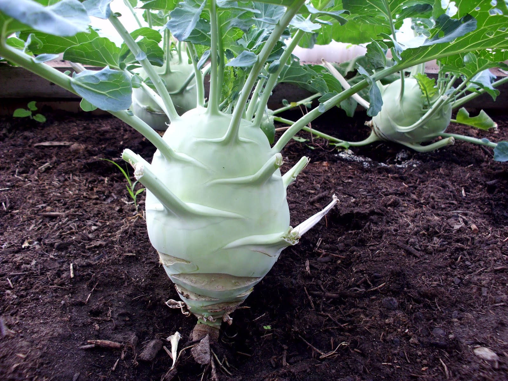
Need the farther of the pale green kohlrabi bulb at (219, 211) and the kohlrabi bulb at (408, 114) from the camera.

The kohlrabi bulb

In three-dimensional space, how far apart are the pale green kohlrabi bulb at (219, 211) and the kohlrabi bulb at (408, 114)?

Around 544 millimetres

I'm curious how wide the kohlrabi bulb at (408, 114) is.

Around 121 millimetres

Can you tell whether the pale green kohlrabi bulb at (219, 211) is broader than 410 millimetres?

No

distance camera the thick green stem at (146, 67)

Around 424 millimetres

